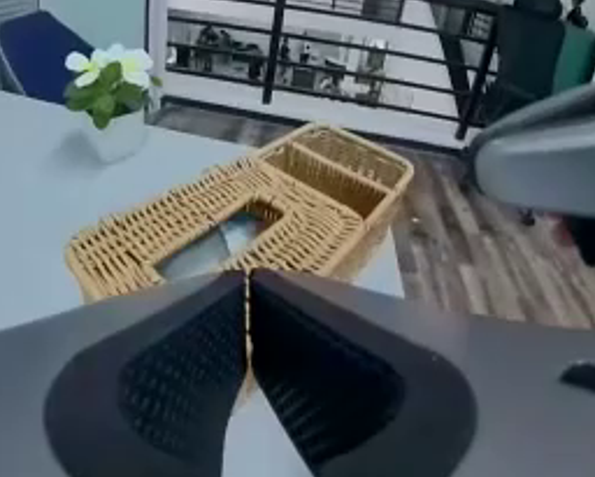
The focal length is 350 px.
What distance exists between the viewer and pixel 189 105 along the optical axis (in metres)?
2.195

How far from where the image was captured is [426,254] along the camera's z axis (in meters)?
1.521

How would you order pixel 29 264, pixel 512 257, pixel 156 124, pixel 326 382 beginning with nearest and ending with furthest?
pixel 326 382
pixel 29 264
pixel 512 257
pixel 156 124

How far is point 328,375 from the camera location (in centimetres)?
8.3

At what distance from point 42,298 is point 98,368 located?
0.904ft

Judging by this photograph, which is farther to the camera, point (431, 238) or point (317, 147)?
point (431, 238)

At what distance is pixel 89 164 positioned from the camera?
1.291ft

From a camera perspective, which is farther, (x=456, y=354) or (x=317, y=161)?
(x=317, y=161)

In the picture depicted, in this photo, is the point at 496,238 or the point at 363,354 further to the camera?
the point at 496,238

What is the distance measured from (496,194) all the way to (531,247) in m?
1.857

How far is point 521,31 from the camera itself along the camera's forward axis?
5.010 feet

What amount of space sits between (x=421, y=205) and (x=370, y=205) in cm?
153.7

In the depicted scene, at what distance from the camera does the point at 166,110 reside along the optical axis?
6.894ft

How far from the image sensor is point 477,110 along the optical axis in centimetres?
206.0

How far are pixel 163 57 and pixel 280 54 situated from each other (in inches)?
29.79

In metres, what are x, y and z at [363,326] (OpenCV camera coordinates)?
(0.014, 0.019, 0.078)

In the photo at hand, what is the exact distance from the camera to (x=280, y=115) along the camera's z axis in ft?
7.300

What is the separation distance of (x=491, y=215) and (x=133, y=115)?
1859 mm

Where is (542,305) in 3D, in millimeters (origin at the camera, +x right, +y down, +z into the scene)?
(996, 336, 1402)

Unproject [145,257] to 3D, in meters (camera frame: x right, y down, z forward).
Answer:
(-0.092, 0.015, 0.210)

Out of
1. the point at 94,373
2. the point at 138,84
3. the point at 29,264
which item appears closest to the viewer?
the point at 94,373

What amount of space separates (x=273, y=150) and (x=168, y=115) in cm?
202.3

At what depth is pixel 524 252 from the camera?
1.622 meters
